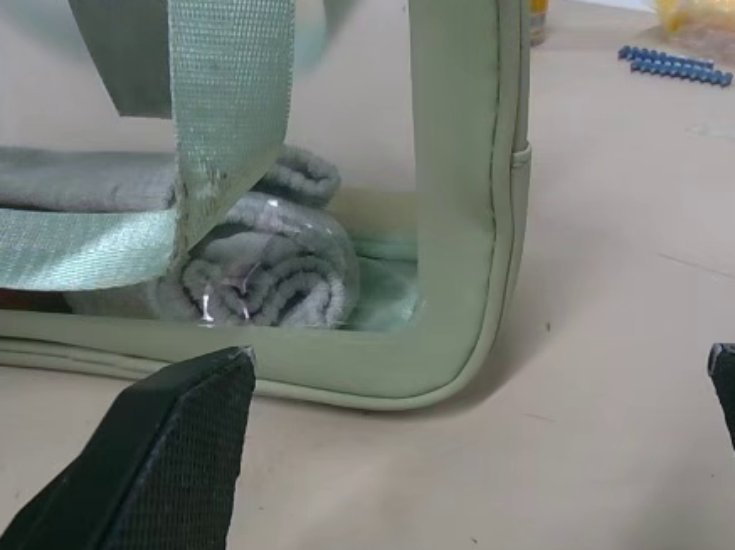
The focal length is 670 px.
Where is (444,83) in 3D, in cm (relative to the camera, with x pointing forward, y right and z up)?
(13.4, 1.6, 3.9)

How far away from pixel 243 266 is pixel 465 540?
9.4 centimetres

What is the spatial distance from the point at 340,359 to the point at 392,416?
22 mm

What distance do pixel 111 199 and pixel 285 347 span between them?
2.33 inches

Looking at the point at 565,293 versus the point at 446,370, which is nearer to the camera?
the point at 446,370

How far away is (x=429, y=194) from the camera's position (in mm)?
150

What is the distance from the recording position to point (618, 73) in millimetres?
435

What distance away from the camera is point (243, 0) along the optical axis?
0.133 metres

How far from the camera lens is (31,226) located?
0.167 m

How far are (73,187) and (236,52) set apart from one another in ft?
0.224

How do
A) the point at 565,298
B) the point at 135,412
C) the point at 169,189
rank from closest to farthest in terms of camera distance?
the point at 135,412 → the point at 169,189 → the point at 565,298

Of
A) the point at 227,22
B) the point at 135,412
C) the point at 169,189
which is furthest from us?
the point at 169,189

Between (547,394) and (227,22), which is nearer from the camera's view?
(227,22)

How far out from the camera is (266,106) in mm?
145

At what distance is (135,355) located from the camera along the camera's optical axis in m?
0.201

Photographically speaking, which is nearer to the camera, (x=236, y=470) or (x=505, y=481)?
(x=236, y=470)

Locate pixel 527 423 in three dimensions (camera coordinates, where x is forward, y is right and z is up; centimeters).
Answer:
(17.7, 4.4, -4.1)

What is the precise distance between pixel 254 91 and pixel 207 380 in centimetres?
7.8

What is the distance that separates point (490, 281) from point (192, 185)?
7.2cm

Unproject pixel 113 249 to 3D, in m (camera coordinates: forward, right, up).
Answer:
(0.164, -0.061, 0.006)

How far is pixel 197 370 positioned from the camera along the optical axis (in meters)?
0.086

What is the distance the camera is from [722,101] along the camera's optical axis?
15.25 inches

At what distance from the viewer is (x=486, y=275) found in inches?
6.18
